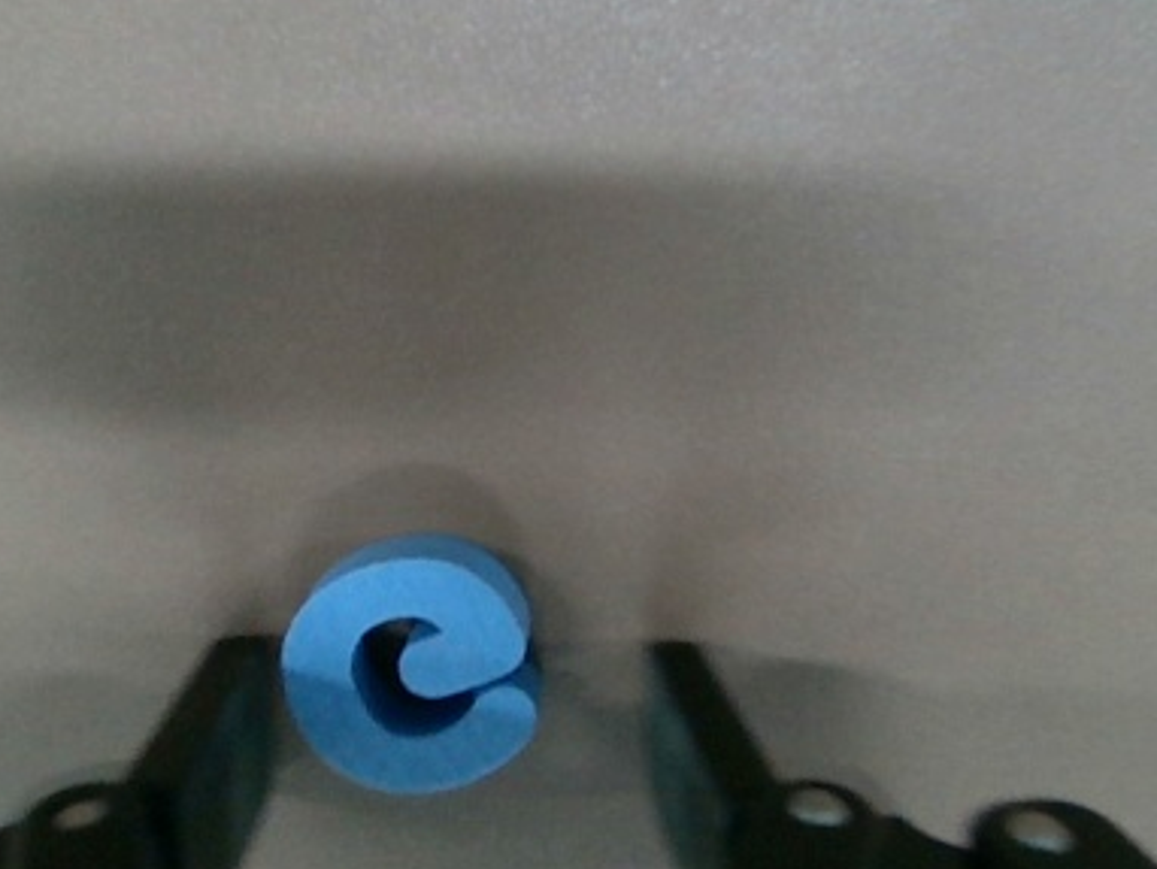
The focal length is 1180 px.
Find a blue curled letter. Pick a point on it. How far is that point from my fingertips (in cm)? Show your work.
Where the fingertips would meet: pixel (463, 689), depth: about 16.4 cm
Blue curled letter: pixel (407, 667), depth: about 14.6 cm
Ahead = object depth - fingertip depth = 14.6 - 16.4 = -1.8 cm
Right of the fingertips: about -0.6 cm
Down from the fingertips: about -0.9 cm
Distance = sqrt(ahead^2 + right^2 + down^2) = sqrt((-1.8)^2 + (-0.6)^2 + (-0.9)^2) = 2.1 cm
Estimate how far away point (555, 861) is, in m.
0.161
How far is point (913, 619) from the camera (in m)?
0.152
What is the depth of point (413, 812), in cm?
16.1
